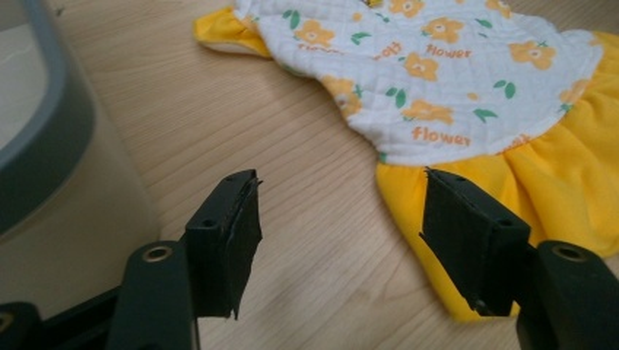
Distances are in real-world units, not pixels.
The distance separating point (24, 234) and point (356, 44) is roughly 20.7 cm.
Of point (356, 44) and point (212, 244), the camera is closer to point (212, 244).
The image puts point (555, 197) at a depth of 15.4 cm.
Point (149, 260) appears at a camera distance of 6.4 cm.
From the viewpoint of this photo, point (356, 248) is 15.5 cm away.
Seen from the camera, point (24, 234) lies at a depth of 8.8 cm.
